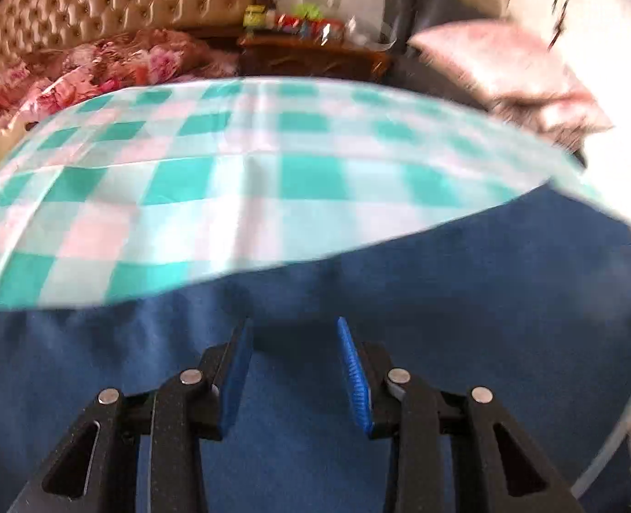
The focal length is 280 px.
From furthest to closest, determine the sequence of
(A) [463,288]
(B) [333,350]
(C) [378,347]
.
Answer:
(A) [463,288] > (B) [333,350] > (C) [378,347]

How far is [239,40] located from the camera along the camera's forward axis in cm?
72.5

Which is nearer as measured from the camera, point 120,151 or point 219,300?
point 219,300

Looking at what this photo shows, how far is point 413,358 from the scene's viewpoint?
0.448 feet

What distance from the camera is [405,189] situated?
240mm

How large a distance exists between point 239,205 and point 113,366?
138 mm

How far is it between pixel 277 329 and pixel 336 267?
0.166 feet

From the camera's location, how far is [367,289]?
0.155 meters

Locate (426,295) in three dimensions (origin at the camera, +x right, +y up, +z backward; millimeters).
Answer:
(68, -23, -162)

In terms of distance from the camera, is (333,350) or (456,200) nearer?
(333,350)

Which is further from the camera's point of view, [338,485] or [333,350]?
[333,350]

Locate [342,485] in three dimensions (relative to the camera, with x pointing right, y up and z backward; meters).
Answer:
(0.014, -0.103, -0.096)

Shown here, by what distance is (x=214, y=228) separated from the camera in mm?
184

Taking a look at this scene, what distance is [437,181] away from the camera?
25.8 centimetres

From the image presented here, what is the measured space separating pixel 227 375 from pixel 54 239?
0.199m

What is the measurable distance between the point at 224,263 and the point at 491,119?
0.615 meters

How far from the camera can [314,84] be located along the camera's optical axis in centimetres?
39.3

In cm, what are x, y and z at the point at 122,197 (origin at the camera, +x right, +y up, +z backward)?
(-16.0, 4.9, -19.1)

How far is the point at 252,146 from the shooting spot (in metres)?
0.253

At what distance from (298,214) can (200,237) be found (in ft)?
0.233

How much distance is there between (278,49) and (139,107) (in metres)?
0.692

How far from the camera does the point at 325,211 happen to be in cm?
20.7

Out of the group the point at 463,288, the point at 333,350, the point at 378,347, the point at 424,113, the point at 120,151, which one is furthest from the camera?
the point at 424,113
